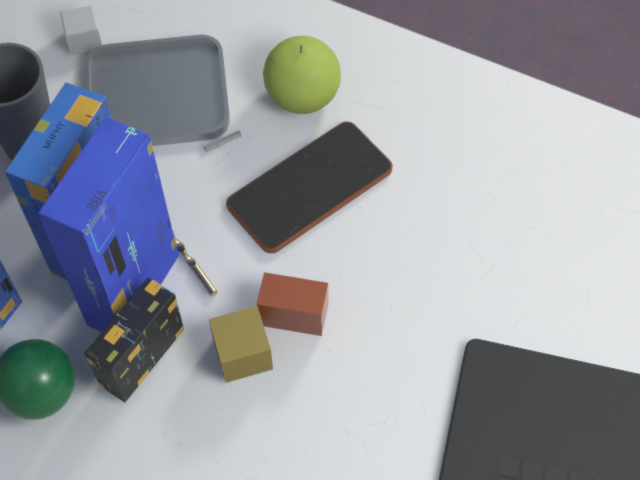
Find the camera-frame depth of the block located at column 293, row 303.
965 mm.
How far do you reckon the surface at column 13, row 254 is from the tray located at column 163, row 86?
224 mm.
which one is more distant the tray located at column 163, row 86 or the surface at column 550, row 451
The tray located at column 163, row 86.
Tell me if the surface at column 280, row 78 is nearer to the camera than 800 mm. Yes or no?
No.
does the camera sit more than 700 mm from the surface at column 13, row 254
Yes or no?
Yes.
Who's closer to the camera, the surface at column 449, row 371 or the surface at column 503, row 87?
The surface at column 449, row 371.
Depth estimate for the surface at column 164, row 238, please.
984 mm.
